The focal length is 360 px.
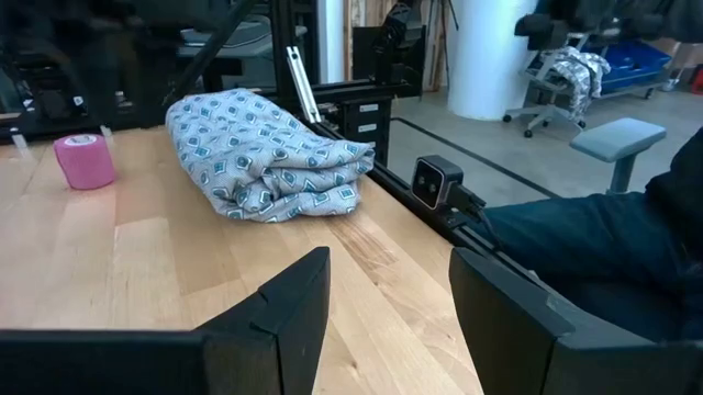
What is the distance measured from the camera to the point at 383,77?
77.9cm

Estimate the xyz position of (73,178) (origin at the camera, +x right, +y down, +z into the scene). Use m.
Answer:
(-0.318, -0.026, 0.398)

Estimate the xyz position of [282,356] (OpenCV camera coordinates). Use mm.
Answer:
(-12, 26, 60)

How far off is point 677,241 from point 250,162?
0.529m

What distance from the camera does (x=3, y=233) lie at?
1.112 ft

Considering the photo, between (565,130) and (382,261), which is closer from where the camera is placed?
(382,261)

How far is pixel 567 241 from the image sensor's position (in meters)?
0.474

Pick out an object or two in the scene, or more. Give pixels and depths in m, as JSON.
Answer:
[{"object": "pink roll", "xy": [85, 160], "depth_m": 0.391}]

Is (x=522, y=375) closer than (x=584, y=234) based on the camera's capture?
Yes

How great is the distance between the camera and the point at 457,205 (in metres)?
0.352

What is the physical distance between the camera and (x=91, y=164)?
0.396m

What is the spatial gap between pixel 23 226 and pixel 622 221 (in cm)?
71.0

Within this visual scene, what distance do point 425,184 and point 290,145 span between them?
6.28 inches

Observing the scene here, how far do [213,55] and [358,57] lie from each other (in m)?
2.763

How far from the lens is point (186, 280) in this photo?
290 mm

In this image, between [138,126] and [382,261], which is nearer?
[382,261]

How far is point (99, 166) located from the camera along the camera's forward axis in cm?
40.3

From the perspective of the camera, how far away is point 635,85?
321.6cm
